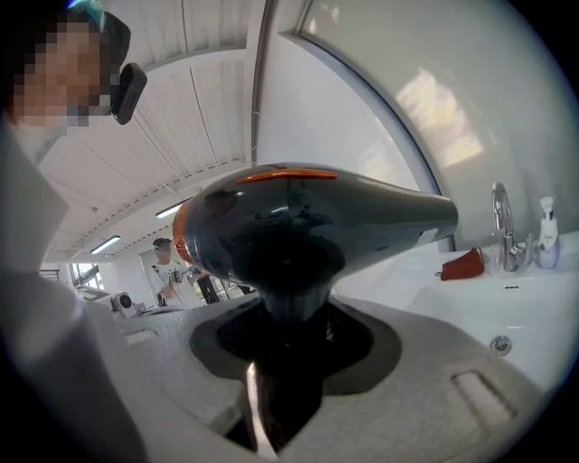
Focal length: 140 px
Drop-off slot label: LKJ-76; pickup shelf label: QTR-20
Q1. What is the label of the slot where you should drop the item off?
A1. The drop-off slot label is LKJ-76.

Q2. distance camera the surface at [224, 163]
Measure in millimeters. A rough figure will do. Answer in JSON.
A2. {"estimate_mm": 2378}

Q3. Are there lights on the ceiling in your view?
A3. Yes, there are lights on the ceiling.

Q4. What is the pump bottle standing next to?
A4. A chrome faucet

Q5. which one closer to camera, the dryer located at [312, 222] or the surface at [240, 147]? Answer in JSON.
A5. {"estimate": "dryer located at [312, 222]"}

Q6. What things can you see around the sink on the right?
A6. A faucet, a pump bottle, a reddish-brown item and a drain

